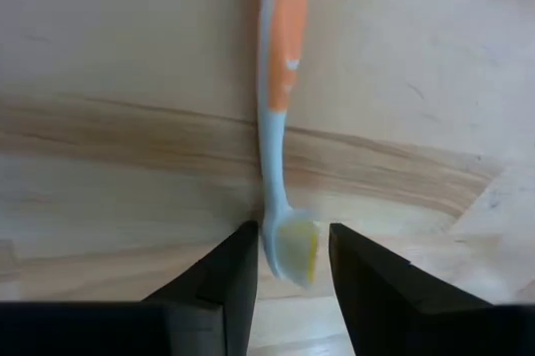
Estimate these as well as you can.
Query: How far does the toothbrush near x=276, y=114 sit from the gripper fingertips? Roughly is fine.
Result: 5 cm
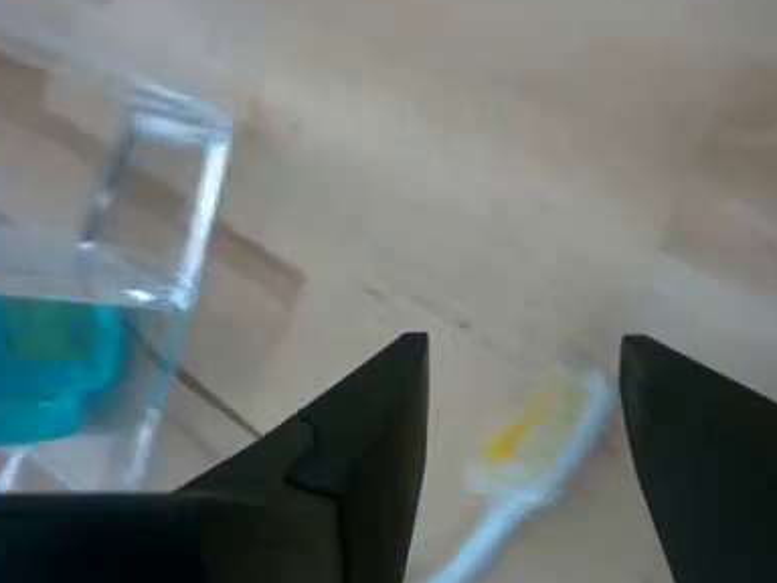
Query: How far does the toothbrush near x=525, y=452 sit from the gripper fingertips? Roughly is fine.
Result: 4 cm
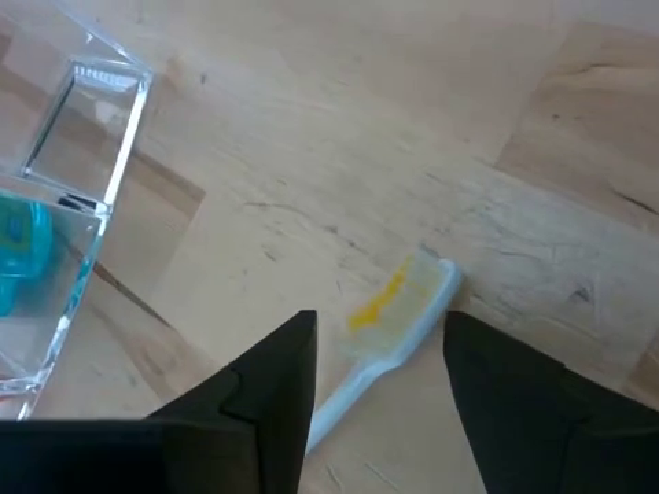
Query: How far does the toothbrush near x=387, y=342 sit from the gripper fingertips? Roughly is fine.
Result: 1 cm
